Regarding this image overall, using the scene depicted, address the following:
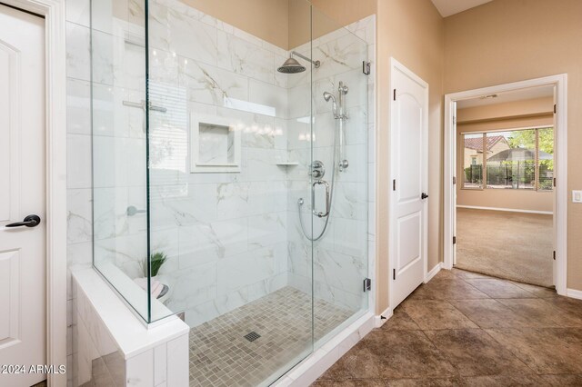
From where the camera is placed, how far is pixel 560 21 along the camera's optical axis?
266cm

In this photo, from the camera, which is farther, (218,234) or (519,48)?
(519,48)

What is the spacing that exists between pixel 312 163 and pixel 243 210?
27.5 inches

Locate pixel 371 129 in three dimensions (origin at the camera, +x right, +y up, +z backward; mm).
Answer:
(637, 508, -2189)

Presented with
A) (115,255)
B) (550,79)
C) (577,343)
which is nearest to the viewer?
(115,255)

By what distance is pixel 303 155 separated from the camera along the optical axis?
7.01 ft

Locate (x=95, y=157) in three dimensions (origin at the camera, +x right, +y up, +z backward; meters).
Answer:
(-1.14, 0.21, -1.61)

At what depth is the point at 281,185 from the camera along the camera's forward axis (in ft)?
7.68

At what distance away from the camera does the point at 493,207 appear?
7965 millimetres

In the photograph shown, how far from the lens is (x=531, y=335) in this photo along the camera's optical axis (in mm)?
2041

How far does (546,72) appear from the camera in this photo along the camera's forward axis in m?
2.74

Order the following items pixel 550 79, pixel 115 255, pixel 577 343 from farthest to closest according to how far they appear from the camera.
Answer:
1. pixel 550 79
2. pixel 577 343
3. pixel 115 255

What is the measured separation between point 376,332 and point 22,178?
2.49 meters

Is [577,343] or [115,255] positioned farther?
[577,343]

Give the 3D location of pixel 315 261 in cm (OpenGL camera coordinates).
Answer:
(19, -53, -216)

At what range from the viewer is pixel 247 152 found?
227 centimetres

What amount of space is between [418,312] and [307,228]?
126 centimetres

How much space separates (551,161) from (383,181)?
25.5 ft

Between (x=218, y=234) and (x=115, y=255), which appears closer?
(x=115, y=255)

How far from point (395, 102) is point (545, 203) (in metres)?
7.52

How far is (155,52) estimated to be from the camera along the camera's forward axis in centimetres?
164

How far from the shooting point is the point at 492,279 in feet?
10.2

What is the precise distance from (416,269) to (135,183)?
264 cm
